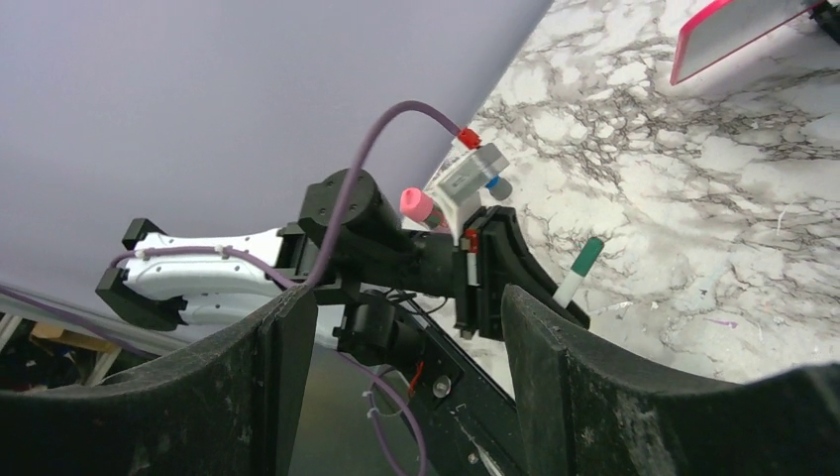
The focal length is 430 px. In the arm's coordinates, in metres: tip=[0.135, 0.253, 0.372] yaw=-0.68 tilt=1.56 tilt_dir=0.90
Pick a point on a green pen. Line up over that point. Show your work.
Green pen: pixel (567, 288)
Spot straight below the gripper: (701, 464)
Error right in the image ≈ -0.018 m
Error up in the image ≈ 0.106 m
Image right, in the arm's axes = (cos(yaw), sin(yaw)) = (cos(-0.68), sin(-0.68)) = (0.778, -0.629)
Image up, in the arm's axes = (-sin(yaw), cos(yaw)) = (0.629, 0.778)
Move = error right × image right + error up × image up = -0.018 × (0.778, -0.629) + 0.106 × (0.629, 0.778) = (0.053, 0.094) m
Goal = tip + move = (0.135, 0.253) + (0.053, 0.094) = (0.188, 0.347) m
Distance to move = √(0.053² + 0.094²) = 0.108 m
Lined up before the move (within 0.02 m)? 0.108 ≥ 0.02, so no
